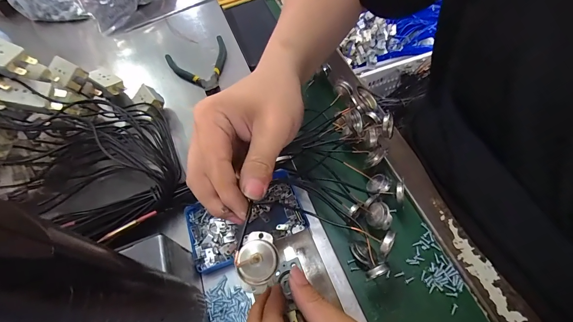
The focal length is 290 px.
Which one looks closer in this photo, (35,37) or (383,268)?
(383,268)

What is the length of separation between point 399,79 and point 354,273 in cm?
101.2

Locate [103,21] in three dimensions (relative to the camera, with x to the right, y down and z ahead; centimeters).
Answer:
(-31.9, -24.3, 51.0)

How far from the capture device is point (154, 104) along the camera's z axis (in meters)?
0.366

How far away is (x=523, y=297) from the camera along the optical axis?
265 millimetres

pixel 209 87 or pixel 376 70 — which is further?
pixel 376 70

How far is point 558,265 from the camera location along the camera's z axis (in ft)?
0.799

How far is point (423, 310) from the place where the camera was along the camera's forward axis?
26.8 cm

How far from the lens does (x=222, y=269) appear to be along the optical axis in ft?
0.921

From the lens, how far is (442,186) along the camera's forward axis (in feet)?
1.063

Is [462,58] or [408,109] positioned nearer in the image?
[462,58]

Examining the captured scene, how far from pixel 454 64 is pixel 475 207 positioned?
0.146 meters

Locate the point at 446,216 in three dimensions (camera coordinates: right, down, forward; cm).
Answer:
(16.7, 5.8, 30.6)

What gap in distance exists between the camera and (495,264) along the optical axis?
0.281 meters

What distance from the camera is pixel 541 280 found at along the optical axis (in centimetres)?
25.4

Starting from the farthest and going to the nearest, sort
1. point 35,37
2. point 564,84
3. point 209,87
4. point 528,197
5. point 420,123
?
point 35,37 → point 209,87 → point 420,123 → point 528,197 → point 564,84

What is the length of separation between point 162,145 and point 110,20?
34.5 cm

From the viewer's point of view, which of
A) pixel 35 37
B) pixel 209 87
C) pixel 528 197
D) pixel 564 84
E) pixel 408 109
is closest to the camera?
pixel 564 84

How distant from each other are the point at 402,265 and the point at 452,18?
9.65 inches

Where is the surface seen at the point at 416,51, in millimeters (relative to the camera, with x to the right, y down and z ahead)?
(483, -406, 1086)

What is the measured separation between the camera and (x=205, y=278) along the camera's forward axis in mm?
278

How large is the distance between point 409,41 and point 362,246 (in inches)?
42.68

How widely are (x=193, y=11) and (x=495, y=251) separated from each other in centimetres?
55.5
